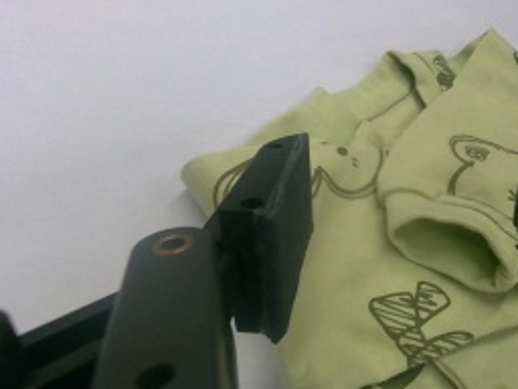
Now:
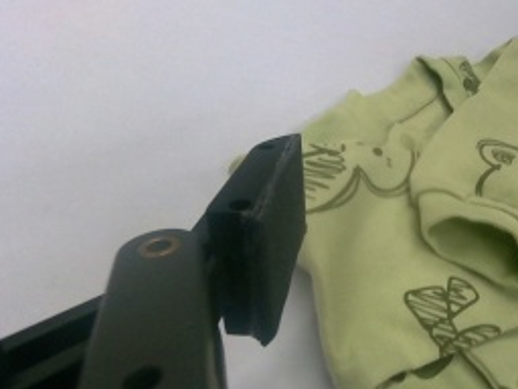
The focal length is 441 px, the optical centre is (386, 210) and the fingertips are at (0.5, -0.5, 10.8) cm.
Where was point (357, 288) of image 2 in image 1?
[317, 297]
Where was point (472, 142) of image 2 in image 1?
[444, 139]
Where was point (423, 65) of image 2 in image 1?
[395, 61]
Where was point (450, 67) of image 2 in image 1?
[423, 62]
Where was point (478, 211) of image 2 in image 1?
[448, 211]
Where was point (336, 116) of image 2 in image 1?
[300, 115]
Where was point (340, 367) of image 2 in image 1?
[296, 384]
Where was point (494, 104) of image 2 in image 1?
[469, 98]
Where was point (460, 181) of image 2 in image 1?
[431, 180]
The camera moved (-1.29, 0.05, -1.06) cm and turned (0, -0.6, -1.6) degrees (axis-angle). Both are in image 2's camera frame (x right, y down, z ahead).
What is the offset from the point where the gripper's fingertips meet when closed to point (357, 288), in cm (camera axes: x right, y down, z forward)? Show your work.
Match in image 1: (317, 297)
Lens distortion: small
Without the rotation = (317, 297) rotated by (0, 0.6, 1.6) degrees = (319, 295)
Disparity in x = 319 - 357 = -38 px
Pixels from centre = 319 - 386 = -67 px
Depth = (focal length * move right - pixels from centre * move ahead) / disparity = (441 * (-1.29) - (-67) * (-1.06)) / (-38) = (-568.89 - 71.02) / (-38) = -639.91 / (-38) = 16.8 cm
Right of the camera = (x - centre x) * depth / focal length = (357 - 386) * 16.8 / 441 = -1.1 cm
Down from the camera = (y - centre y) * depth / focal length = (288 - 210) * 16.8 / 441 = 3.0 cm
Offset = (right, down, depth) - fingertips = (-1.1, 3.0, 16.8) - (0.5, -0.5, 10.8) = (-1.6, 3.5, 6.0) cm
Would closing now pinch that exact spot? no
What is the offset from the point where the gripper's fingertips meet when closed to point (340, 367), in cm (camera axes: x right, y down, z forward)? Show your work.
Match in image 1: (296, 384)
Lens distortion: small
Without the rotation = (296, 384) rotated by (0, 0.6, 1.6) degrees = (296, 381)
Disparity in x = 296 - 340 = -44 px
Pixels from centre = 296 - 386 = -90 px
Depth = (focal length * move right - pixels from centre * move ahead) / disparity = (441 * (-1.29) - (-90) * (-1.06)) / (-44) = (-568.89 - 95.4) / (-44) = -664.29 / (-44) = 15.1 cm
Right of the camera = (x - centre x) * depth / focal length = (340 - 386) * 15.1 / 441 = -1.6 cm
Down from the camera = (y - centre y) * depth / focal length = (367 - 210) * 15.1 / 441 = 5.4 cm
Offset = (right, down, depth) - fingertips = (-1.6, 5.4, 15.1) - (0.5, -0.5, 10.8) = (-2.1, 5.9, 4.3) cm
Would closing now pinch that exact spot? no
